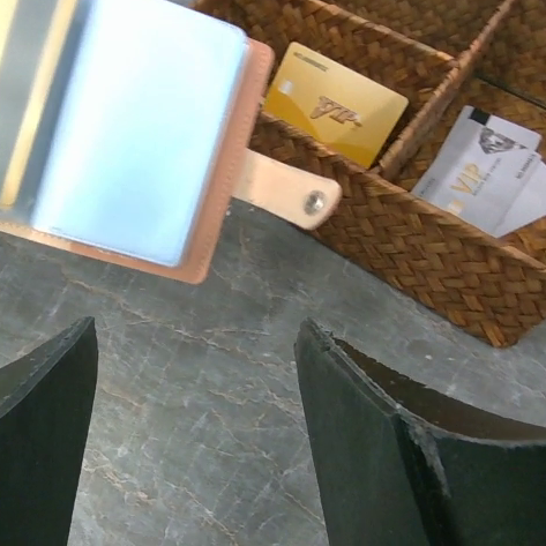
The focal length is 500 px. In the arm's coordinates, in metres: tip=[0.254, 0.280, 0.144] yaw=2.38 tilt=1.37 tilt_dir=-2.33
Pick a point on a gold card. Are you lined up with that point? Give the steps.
Gold card: at (324, 98)
Going straight down, the gripper lands at: (206, 418)
Error right in the image ≈ 0.080 m
Error up in the image ≈ 0.197 m
Image right, in the arm's axes = (cos(yaw), sin(yaw)) = (cos(2.38), sin(2.38)) = (-0.724, 0.690)
Image up, in the arm's axes = (-sin(yaw), cos(yaw)) = (-0.690, -0.724)
Move = error right × image right + error up × image up = 0.080 × (-0.724, 0.690) + 0.197 × (-0.690, -0.724) = (-0.194, -0.087) m
Goal = tip + move = (0.254, 0.280) + (-0.194, -0.087) = (0.060, 0.193) m
Length of the move = √((-0.194)² + (-0.087)²) = 0.213 m
Lined up (within 0.02 m)? 0.213 ≥ 0.02, so no
